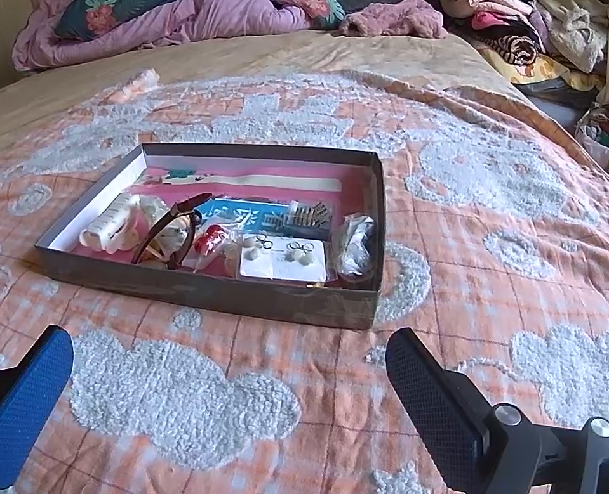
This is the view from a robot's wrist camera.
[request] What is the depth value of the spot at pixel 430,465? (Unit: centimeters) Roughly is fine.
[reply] Approx. 20 centimetres
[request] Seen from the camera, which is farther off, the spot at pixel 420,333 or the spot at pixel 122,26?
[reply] The spot at pixel 122,26
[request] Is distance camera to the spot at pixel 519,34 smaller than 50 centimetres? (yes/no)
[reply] No
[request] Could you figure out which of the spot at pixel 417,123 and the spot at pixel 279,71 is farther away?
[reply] The spot at pixel 279,71
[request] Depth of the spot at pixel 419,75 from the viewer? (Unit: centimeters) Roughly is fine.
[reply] Approx. 87 centimetres
